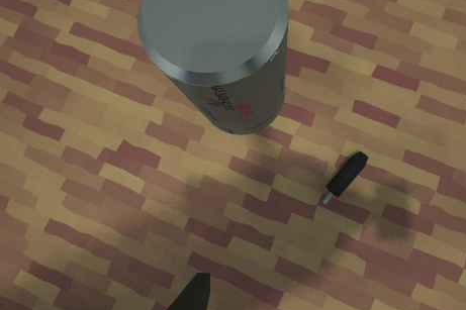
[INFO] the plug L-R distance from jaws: 0.028 m right
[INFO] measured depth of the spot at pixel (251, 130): 0.233 m
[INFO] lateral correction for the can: 0.049 m left
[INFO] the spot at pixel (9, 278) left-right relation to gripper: left
